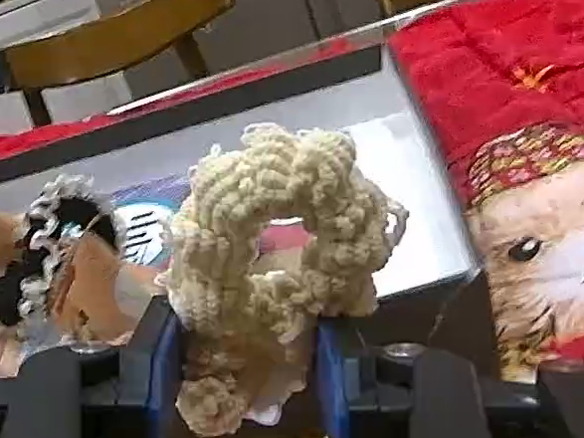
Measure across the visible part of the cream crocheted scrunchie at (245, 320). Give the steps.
Actual size ≈ 3.6 cm
Opposite edges: (173, 246), (355, 315)
Apparent size = sqrt((355 - 173)^2 + (315 - 246)^2) = 195 px
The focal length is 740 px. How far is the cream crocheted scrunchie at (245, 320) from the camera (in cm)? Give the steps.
Distance from the camera = focal length * actual size / apparent size = 740 * 3.6 / 195 = 13.7 cm
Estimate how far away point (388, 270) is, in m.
0.25
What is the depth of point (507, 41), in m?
0.41
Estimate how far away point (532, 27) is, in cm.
42.2
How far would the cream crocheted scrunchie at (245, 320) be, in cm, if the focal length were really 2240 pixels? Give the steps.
Distance from the camera = focal length * actual size / apparent size = 2240 * 3.6 / 195 = 41.4 cm
